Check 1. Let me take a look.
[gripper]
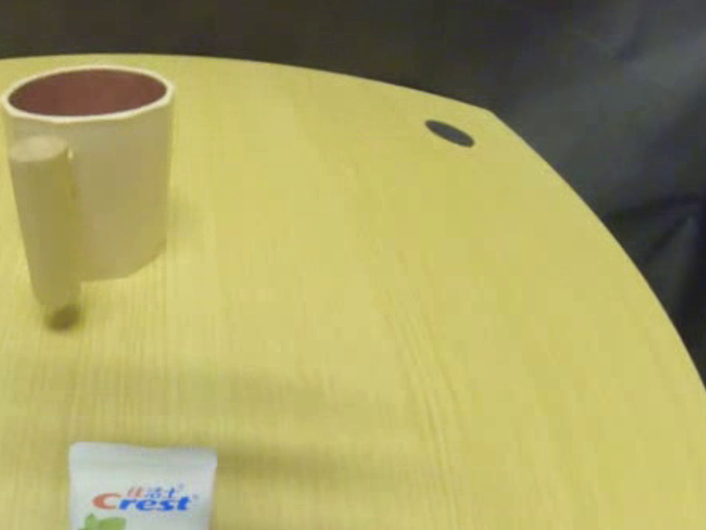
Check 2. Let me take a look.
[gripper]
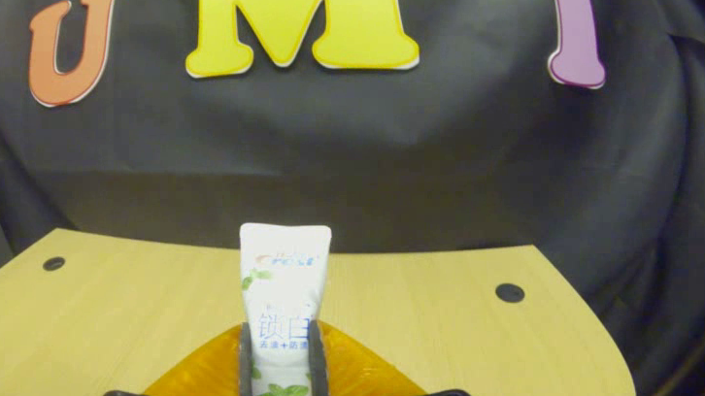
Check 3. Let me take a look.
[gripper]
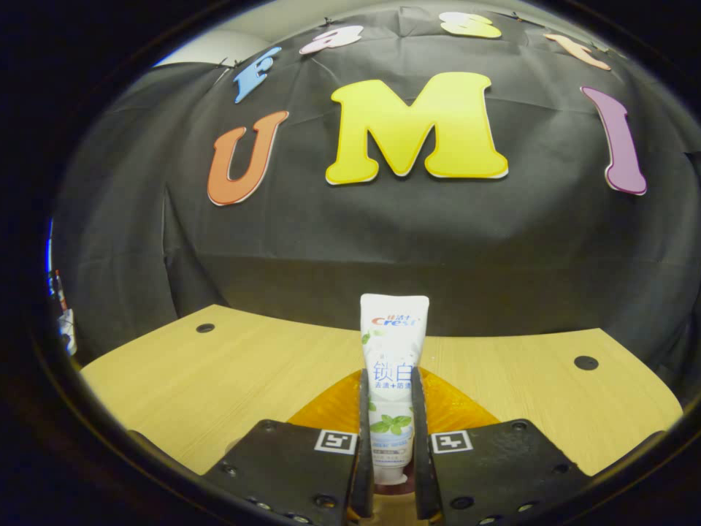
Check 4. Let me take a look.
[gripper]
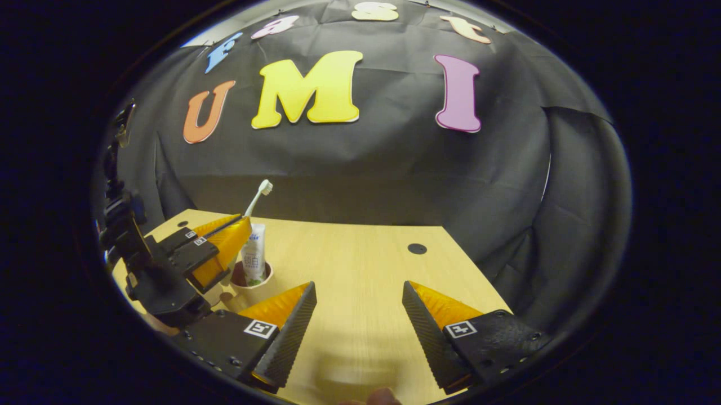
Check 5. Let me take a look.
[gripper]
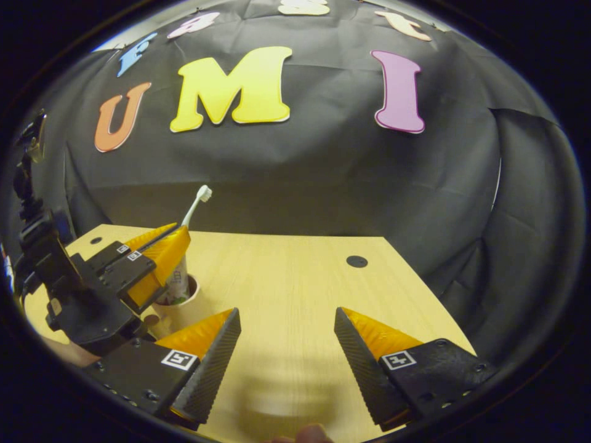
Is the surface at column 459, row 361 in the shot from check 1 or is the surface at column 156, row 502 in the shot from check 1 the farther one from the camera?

The surface at column 459, row 361 in the shot from check 1 is further.

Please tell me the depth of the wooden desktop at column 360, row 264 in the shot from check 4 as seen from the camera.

15.5 inches or so.

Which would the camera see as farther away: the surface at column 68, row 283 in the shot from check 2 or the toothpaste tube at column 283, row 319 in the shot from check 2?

The surface at column 68, row 283 in the shot from check 2 is further away.

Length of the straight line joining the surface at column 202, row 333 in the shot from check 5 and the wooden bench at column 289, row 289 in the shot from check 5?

approx 10.7 inches

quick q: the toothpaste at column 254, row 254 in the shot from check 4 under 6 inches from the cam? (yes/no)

no

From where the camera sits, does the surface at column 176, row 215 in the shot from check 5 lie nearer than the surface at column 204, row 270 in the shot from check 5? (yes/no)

no

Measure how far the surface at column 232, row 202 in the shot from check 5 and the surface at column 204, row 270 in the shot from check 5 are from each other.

Estimated: 9.1 inches.

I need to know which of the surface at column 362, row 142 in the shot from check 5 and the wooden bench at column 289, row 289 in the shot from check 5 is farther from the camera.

The surface at column 362, row 142 in the shot from check 5 is more distant.

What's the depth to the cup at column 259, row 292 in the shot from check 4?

Somewhere near 7.9 inches.

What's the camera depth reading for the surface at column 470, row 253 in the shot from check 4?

It's 23.4 inches away.

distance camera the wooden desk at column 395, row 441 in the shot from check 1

8.5 inches or so.

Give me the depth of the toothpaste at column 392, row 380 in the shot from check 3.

4.5 inches or so.

